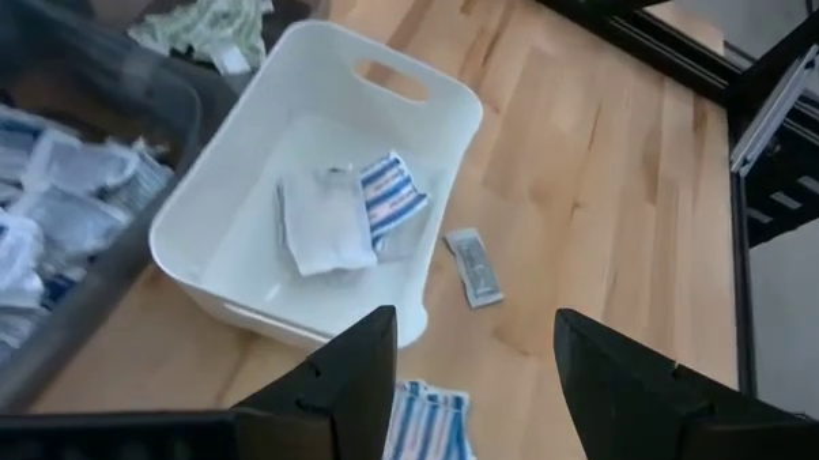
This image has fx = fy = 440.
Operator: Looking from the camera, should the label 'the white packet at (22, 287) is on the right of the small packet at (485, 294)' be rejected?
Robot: yes
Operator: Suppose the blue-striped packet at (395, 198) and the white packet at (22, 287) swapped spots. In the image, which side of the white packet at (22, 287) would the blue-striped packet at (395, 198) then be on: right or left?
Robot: left
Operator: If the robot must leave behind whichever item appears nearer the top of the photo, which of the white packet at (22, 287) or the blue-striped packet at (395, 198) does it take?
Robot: the white packet
